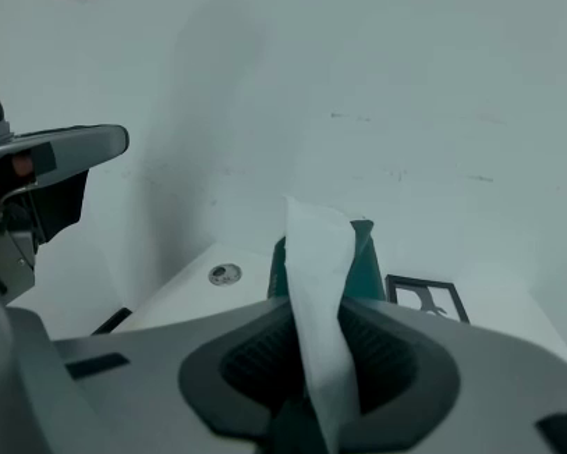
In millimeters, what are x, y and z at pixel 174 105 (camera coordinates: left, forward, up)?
(256, 412, 262)

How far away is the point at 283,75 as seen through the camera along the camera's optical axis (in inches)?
12.12

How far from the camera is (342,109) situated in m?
0.299

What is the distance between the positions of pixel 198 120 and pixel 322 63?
279mm

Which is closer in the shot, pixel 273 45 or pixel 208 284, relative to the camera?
pixel 273 45

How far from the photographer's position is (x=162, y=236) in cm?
58.5

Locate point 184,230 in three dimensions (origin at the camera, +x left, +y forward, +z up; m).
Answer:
(0.256, 0.539, -0.013)

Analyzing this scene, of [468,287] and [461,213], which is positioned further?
[468,287]

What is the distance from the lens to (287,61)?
0.965ft

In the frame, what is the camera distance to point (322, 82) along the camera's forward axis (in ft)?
0.954

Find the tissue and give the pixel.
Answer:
(323, 300)

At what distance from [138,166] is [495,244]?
0.870m

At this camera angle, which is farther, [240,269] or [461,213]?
[240,269]

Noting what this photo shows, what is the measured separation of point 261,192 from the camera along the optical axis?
41.9 centimetres

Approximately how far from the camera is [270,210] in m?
0.428

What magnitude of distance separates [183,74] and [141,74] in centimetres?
16.2

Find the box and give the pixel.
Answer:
(362,255)

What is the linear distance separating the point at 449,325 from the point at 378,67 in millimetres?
351

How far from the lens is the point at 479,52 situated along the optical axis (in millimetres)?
166
